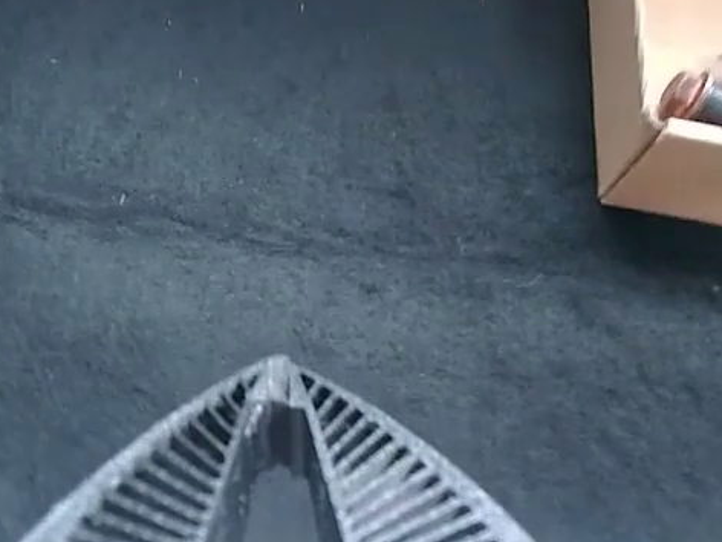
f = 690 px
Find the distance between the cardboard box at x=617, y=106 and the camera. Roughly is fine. 9 inches
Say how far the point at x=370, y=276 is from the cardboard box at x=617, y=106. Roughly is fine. 4 inches
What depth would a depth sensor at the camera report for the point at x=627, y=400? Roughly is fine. 8 inches
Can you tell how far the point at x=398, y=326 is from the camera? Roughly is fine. 8 inches
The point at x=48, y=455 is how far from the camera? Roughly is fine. 6 inches
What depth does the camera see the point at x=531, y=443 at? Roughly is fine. 7 inches
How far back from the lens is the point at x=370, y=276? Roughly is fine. 8 inches
